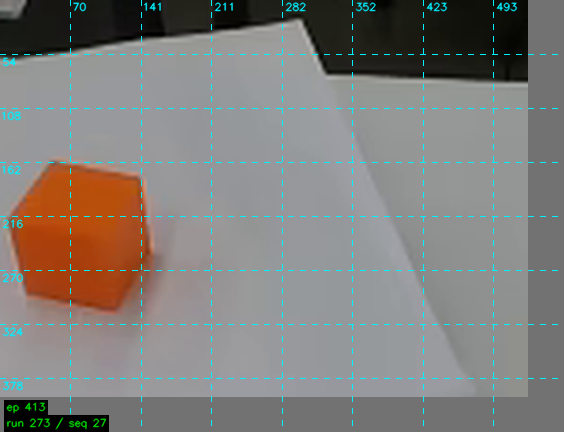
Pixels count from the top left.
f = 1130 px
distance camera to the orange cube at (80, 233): 44 cm.
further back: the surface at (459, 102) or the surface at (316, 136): The surface at (459, 102).
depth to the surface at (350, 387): 42 cm.
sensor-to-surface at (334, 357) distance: 43 cm.
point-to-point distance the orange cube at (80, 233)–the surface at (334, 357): 11 cm.
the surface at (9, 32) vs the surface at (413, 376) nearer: The surface at (413, 376).
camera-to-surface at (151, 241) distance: 49 cm.
